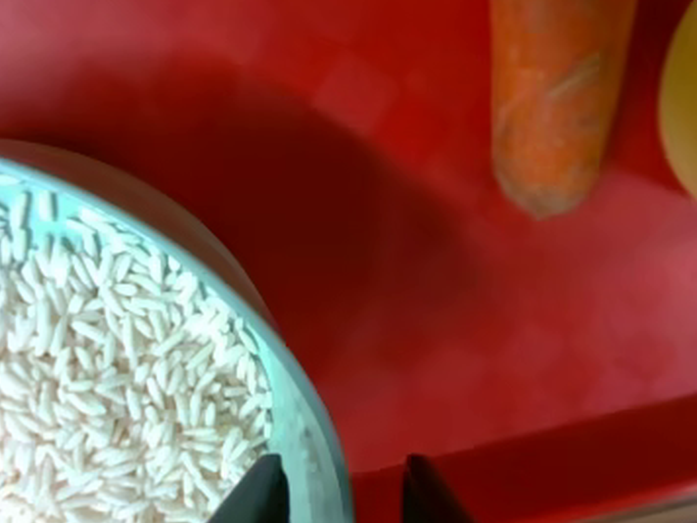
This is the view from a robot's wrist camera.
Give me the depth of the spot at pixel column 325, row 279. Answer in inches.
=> 5.0 inches.
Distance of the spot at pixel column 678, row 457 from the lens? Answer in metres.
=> 0.140 metres.
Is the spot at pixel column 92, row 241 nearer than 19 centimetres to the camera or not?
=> Yes.
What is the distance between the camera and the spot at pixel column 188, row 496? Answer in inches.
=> 4.8 inches.
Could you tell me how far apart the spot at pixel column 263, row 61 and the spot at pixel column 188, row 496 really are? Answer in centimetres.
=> 8.2 centimetres.
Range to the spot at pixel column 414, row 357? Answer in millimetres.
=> 136 millimetres.
